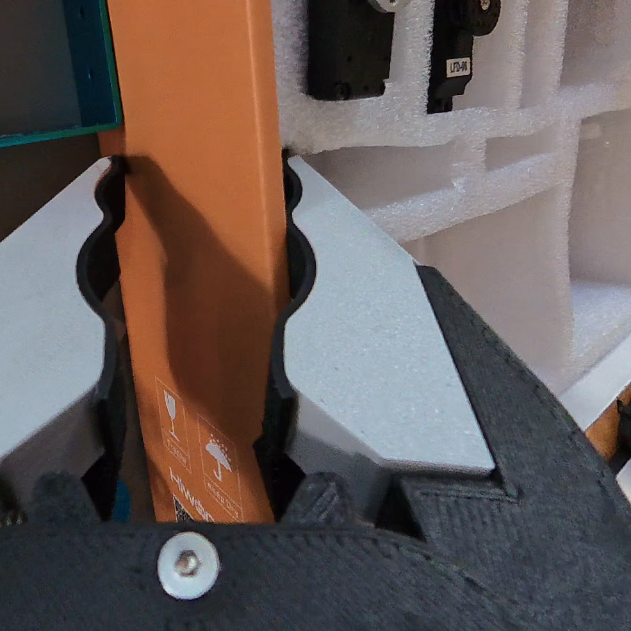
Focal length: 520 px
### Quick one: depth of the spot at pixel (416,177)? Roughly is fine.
approx. 0.18 meters

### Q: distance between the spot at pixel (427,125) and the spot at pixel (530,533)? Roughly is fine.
approx. 0.13 meters

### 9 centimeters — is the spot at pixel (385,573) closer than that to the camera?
yes

